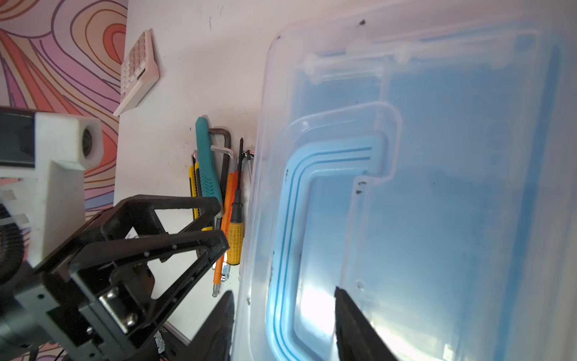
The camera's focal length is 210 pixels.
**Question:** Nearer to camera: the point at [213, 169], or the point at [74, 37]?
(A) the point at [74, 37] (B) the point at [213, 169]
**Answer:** B

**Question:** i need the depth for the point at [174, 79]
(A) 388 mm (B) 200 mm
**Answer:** A

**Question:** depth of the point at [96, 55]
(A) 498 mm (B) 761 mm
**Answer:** A

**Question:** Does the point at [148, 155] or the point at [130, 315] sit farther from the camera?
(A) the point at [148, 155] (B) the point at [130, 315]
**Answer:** A

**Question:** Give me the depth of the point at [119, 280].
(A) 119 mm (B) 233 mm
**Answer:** A

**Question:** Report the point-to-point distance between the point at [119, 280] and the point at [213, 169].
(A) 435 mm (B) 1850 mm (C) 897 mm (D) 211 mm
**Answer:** D

